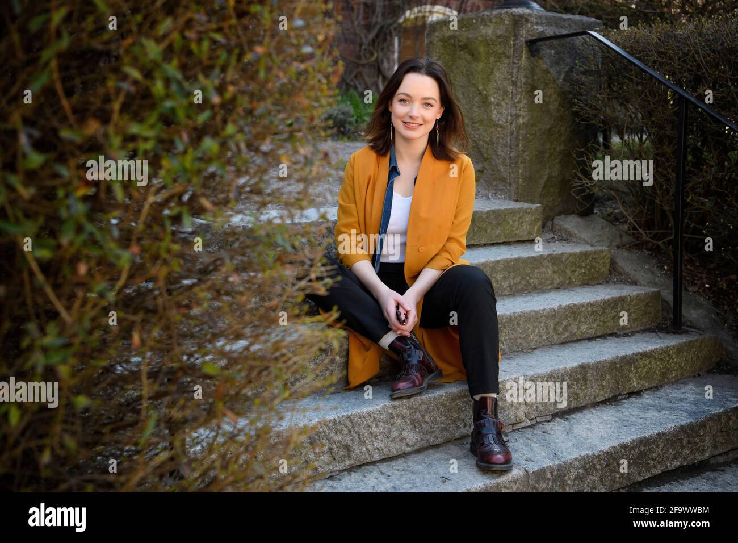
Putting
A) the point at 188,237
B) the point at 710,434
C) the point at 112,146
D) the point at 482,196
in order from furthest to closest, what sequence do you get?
the point at 482,196, the point at 710,434, the point at 188,237, the point at 112,146

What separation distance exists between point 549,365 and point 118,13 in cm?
249

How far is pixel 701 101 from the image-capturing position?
3.68 meters

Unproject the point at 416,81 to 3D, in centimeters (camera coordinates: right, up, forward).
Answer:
(21, 84, 296)

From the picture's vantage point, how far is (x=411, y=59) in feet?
10.0

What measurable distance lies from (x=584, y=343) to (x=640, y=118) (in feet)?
4.75

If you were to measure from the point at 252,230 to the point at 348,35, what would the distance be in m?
8.39

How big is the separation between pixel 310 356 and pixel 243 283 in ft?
0.92

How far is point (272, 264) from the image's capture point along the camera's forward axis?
161 cm

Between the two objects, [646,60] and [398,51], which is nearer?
[646,60]

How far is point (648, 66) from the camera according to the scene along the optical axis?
385 centimetres

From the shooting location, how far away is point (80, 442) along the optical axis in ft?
5.13

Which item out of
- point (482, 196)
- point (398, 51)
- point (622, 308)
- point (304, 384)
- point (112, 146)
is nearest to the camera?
point (112, 146)

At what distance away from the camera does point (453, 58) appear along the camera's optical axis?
14.9 ft

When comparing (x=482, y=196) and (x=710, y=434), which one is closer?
(x=710, y=434)

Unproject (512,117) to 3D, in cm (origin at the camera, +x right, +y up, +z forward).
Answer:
(93, 99, 430)

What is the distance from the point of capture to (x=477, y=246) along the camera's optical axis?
4.06 meters

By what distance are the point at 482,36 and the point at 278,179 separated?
3.14 metres

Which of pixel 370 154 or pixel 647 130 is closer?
pixel 370 154

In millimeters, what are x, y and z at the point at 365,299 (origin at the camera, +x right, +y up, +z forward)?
(-13, -119, 2812)

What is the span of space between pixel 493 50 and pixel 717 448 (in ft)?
8.79

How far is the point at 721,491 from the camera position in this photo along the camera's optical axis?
2.96 m

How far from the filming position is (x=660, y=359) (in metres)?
3.54
